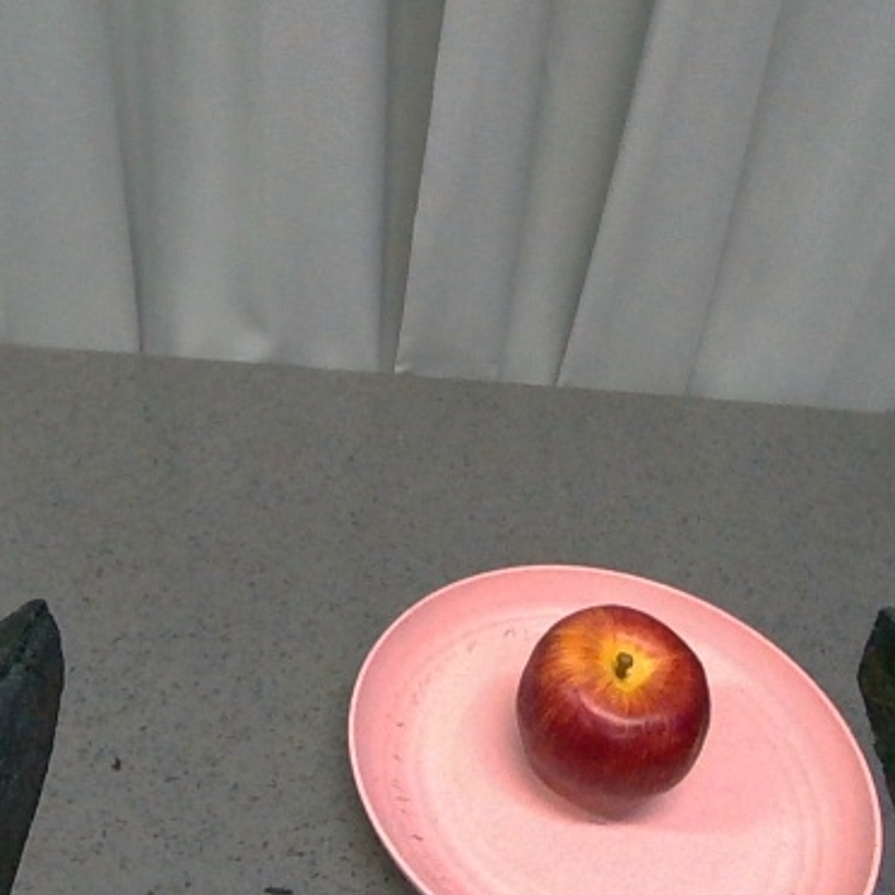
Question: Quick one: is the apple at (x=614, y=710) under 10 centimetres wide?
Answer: Yes.

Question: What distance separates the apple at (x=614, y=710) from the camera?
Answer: It's 0.378 metres away.

